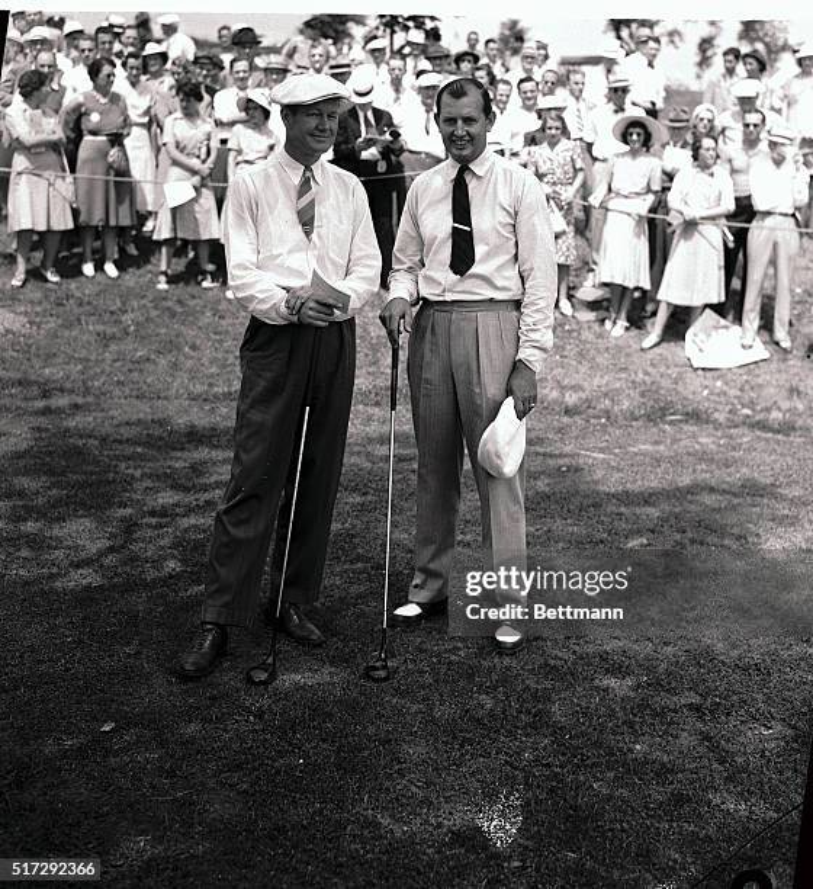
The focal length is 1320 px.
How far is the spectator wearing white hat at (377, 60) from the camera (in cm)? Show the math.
Opposite edges: (377, 35), (381, 82)
Real span ≈ 32.2 cm
Span in pixels = √((381 - 377)² + (82 - 35)²) = 47 px
Depth = focal length · real span / span in pixels = 1320 · 32.2 / 47 = 904.3 cm
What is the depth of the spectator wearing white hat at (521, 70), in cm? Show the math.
Opposite edges: (534, 44), (515, 91)
Real span ≈ 37.8 cm
Span in pixels = √((534 - 515)² + (91 - 44)²) = 51 px
Depth = focal length · real span / span in pixels = 1320 · 37.8 / 51 = 978.4 cm
